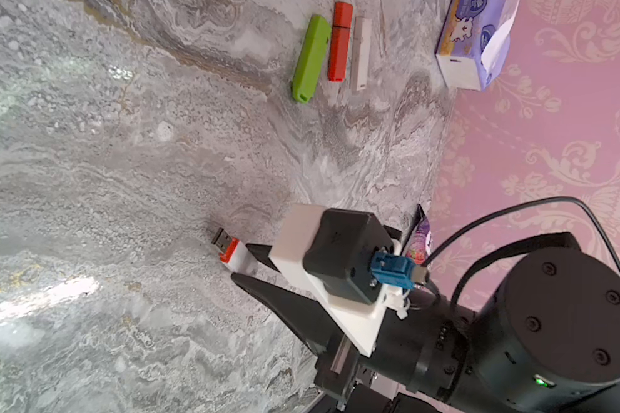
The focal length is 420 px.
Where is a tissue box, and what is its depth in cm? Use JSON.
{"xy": [475, 40], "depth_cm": 51.8}
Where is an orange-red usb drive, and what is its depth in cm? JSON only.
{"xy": [341, 22], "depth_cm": 32.8}
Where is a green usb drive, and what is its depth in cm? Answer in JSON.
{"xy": [312, 58], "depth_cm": 30.7}
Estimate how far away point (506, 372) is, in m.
0.19
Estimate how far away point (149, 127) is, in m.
0.22
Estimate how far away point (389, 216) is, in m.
0.57
